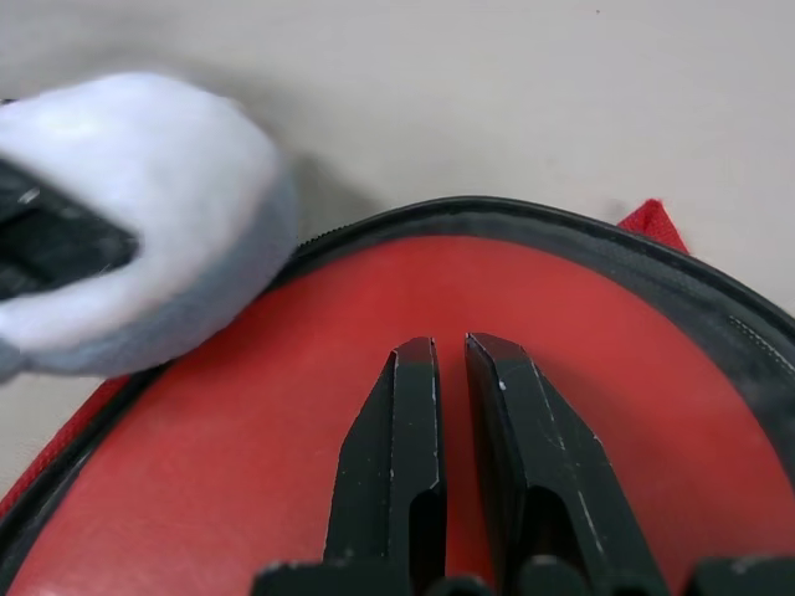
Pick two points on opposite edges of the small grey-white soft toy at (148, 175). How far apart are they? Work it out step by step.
Real span ≈ 6.5 cm
Opposite edges: (148, 73), (148, 366)
Span in the image = 366 − 73 = 293 px
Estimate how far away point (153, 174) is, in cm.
9.0
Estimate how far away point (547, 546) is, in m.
0.064
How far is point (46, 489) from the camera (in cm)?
10.7
